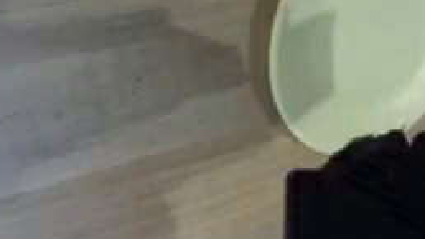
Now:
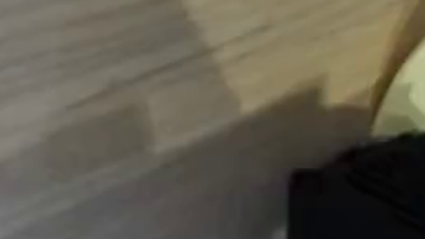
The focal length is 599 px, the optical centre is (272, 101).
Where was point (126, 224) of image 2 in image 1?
[85, 8]
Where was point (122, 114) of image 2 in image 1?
out of view
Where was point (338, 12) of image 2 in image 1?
out of view
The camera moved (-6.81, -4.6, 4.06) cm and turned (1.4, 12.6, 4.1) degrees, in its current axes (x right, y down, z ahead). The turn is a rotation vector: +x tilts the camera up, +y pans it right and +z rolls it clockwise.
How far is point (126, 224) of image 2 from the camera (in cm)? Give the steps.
Match in image 1: (85, 8)
Lens distortion: small
Corrected for the turn = (85, 8) rotated by (-1.4, -12.6, -4.1) degrees = (-78, 34)
Parallax in x = -78 − 126 = -204 px
Pixels from centre = -78 − 272 = -350 px
Depth = (focal length × move right − pixels from centre × move ahead) ÷ parallax = (599 × (-6.81) − (-350) × 4.06) ÷ (-204) = (-4079.19 − (-1421)) ÷ (-204) = -2658.19 ÷ (-204) = 13.0 cm
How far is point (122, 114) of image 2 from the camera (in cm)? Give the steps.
Match in image 1: out of view, so can't triangulate
Depth ≈ 11.9 cm
